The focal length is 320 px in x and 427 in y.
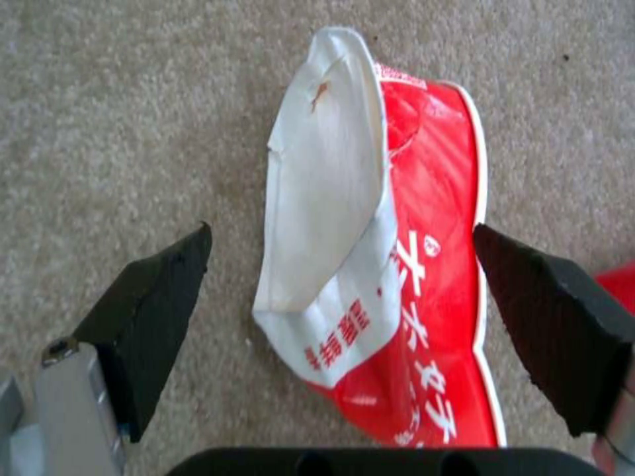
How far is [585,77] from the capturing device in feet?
0.746

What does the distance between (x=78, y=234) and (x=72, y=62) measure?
6.6cm

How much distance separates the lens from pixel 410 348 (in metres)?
0.117

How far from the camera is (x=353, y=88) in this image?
0.119 metres

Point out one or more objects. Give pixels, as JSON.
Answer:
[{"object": "red-and-white wrapper", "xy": [397, 264]}]

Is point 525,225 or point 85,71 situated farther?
point 525,225

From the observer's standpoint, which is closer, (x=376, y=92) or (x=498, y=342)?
(x=376, y=92)

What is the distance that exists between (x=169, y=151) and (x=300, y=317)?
98mm

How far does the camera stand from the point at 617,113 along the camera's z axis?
0.226m

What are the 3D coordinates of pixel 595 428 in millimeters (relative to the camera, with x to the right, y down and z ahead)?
(65, 34, 74)

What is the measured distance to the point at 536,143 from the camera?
20.4 centimetres

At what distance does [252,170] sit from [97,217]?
2.73 inches

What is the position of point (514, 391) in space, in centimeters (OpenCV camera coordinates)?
(10.0, 6.0, 16.2)

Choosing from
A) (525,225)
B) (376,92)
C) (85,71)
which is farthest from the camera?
(525,225)

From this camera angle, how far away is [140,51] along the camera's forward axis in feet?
0.531

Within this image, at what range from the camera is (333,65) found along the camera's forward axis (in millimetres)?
125

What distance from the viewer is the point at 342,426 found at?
141 mm

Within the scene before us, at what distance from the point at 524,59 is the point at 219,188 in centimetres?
21.3
